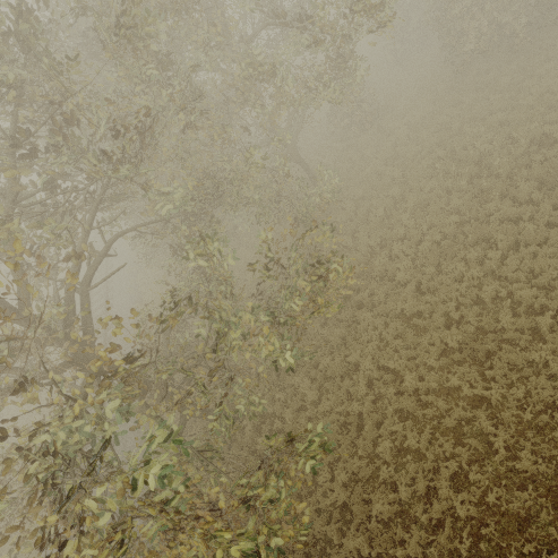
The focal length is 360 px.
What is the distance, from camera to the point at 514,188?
13023 millimetres

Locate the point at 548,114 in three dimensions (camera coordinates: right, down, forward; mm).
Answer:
(11432, -6947, 14489)

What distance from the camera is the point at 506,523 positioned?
26.6 feet

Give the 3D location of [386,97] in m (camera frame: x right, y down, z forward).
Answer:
(6.76, -11.25, 22.12)

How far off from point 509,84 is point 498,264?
1168cm

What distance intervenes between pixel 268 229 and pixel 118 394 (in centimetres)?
568

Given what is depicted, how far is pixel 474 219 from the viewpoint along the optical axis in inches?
544

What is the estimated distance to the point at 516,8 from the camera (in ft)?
56.2

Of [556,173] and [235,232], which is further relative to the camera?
[235,232]

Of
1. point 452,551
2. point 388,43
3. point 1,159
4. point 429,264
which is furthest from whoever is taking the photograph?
point 388,43

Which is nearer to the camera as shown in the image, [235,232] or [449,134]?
[449,134]

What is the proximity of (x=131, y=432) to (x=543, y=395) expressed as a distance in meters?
15.7

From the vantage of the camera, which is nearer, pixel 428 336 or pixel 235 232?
pixel 428 336

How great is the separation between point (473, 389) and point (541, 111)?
12.7 metres

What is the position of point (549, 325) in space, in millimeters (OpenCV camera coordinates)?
(7975, 1367, 10014)

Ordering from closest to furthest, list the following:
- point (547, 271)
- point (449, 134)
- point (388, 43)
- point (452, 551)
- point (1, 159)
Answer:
1. point (1, 159)
2. point (452, 551)
3. point (547, 271)
4. point (449, 134)
5. point (388, 43)

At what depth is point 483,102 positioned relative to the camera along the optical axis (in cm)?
1746

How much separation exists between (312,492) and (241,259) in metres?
12.7

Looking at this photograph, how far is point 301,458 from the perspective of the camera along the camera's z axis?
7.17 meters

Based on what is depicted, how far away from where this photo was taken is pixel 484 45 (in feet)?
58.9

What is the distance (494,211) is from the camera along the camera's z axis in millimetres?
13215

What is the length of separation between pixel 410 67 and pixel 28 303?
25.0 metres

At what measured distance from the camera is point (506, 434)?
360 inches
